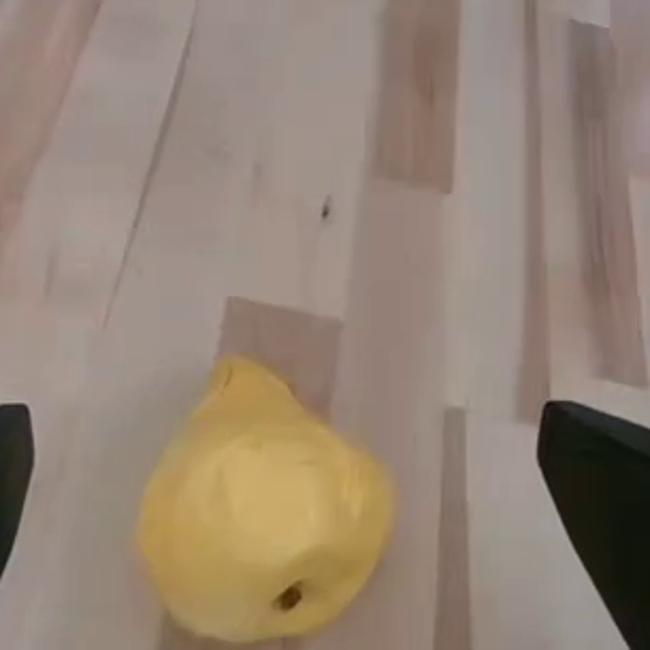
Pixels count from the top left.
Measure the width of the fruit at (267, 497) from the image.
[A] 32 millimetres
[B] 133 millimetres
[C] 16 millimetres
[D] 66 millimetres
D
